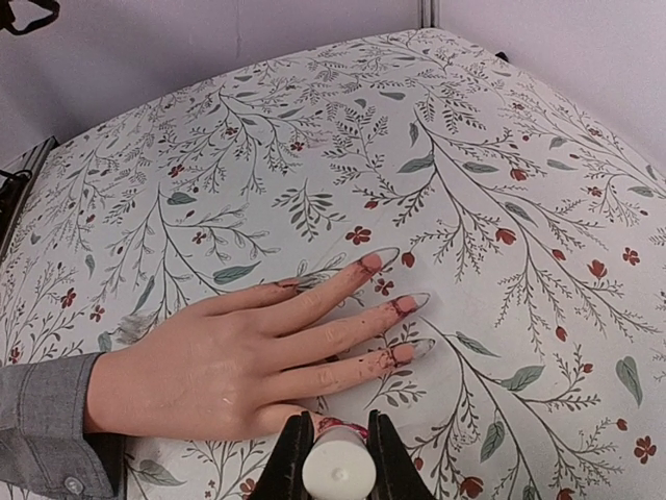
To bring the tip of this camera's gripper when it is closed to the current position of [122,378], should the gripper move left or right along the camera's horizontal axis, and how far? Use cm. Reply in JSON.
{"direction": "left", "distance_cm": 11.5}

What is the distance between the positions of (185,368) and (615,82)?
495mm

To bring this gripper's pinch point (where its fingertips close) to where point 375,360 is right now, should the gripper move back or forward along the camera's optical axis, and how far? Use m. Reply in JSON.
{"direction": "forward", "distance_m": 0.078}

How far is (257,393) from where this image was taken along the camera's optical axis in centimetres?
16.0

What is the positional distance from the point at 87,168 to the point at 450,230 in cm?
42.8

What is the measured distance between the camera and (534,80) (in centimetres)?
37.9

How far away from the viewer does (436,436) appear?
6.21 inches

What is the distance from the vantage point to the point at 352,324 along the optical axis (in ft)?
0.591

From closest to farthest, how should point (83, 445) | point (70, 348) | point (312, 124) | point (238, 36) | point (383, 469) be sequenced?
point (383, 469)
point (83, 445)
point (70, 348)
point (312, 124)
point (238, 36)

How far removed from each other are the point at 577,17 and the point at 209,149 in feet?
1.524

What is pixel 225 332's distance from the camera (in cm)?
17.4

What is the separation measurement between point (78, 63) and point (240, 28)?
0.280m

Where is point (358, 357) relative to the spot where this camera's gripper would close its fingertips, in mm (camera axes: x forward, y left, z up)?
(80, -11, -3)

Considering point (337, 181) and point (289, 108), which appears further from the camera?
point (289, 108)

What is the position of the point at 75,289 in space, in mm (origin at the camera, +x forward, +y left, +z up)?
(247, 222, -35)

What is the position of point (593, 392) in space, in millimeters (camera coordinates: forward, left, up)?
(154, -149, -82)

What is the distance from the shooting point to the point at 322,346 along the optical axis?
0.175 m

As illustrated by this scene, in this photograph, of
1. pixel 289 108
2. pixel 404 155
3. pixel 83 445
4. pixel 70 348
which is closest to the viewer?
pixel 83 445

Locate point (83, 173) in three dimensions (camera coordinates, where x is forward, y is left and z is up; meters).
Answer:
(0.366, 0.317, 0.094)

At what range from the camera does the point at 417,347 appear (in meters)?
0.188

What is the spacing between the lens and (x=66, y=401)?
0.463 feet

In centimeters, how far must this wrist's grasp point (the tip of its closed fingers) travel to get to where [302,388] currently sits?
7.6

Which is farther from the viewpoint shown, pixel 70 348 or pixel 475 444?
pixel 70 348

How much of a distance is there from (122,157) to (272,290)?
0.304 metres

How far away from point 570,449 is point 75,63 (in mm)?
737

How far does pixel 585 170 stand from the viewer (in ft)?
0.870

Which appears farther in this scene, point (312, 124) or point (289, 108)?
point (289, 108)
